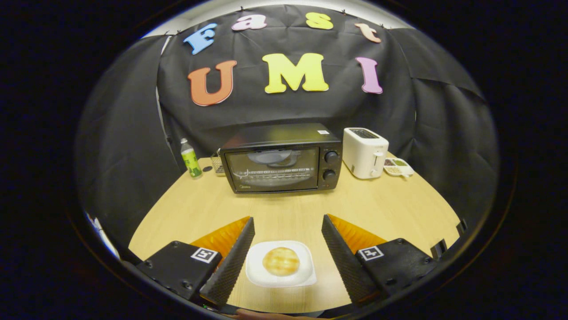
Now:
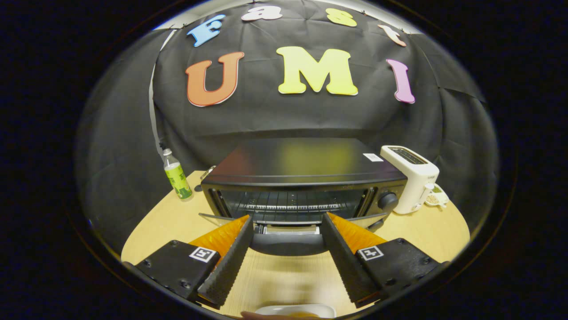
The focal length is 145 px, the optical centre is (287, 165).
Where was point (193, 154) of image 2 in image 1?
[199, 144]
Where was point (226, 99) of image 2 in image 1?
[225, 99]
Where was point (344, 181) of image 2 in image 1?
[297, 142]
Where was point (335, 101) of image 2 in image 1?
[310, 96]
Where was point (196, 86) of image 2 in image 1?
[198, 89]
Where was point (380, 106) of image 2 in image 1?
[349, 98]
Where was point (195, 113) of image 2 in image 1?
[198, 111]
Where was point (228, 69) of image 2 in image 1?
[224, 75]
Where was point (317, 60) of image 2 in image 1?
[295, 64]
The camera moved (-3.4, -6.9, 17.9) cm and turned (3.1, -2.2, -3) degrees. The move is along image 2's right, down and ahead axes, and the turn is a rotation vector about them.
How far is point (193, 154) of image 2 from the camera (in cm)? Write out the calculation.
In image 1: (199, 144)
Lens distortion: too large to triangulate
Estimated depth ~ 64.2 cm
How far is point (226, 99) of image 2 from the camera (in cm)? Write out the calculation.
In image 1: (225, 99)
Lens distortion: too large to triangulate
Estimated depth ~ 54.6 cm
